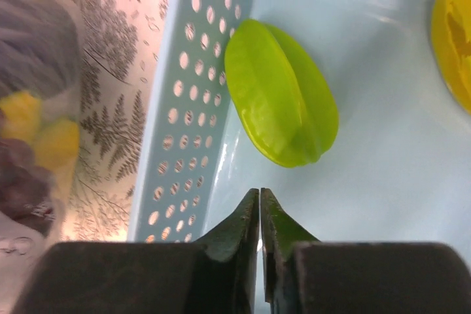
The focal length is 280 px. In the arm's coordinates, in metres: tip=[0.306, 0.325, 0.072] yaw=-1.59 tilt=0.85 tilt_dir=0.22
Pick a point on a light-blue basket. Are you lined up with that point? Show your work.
Light-blue basket: at (418, 178)
Where the gripper would land if lowered straight down: (283, 179)
Gap right in the image ≈ 0.092 m
Gap up in the image ≈ 0.004 m
Image right, in the arm's axes = (cos(yaw), sin(yaw)) = (cos(-1.59), sin(-1.59)) = (-0.019, -1.000)
Image up, in the arm's axes = (-sin(yaw), cos(yaw)) = (1.000, -0.019)
Move = gap right * image right + gap up * image up = 0.092 * (-0.019, -1.000) + 0.004 * (1.000, -0.019) = (0.002, -0.092) m
New position = tip + move = (0.306, 0.325) + (0.002, -0.092) = (0.308, 0.233) m
Distance to move = sqrt(0.002^2 + (-0.092)^2) = 0.092 m
Lined up (within 0.02 m)? 0.092 >= 0.02, so no
